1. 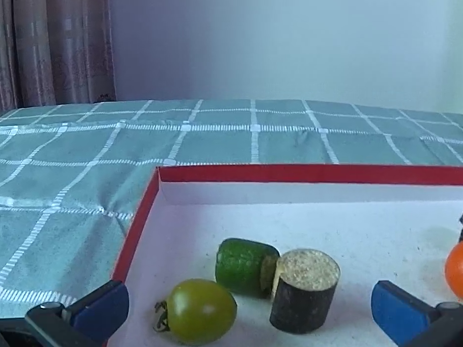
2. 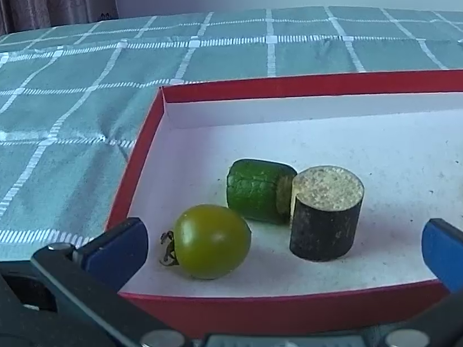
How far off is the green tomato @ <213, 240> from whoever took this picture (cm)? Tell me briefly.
The range from the camera to the green tomato @ <213, 240> is 17 cm.
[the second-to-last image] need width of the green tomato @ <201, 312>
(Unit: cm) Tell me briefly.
Measured across, the green tomato @ <201, 312> comes to 3 cm.
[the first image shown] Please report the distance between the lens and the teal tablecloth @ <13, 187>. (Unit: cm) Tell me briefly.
The estimated depth of the teal tablecloth @ <13, 187> from the camera is 32 cm.
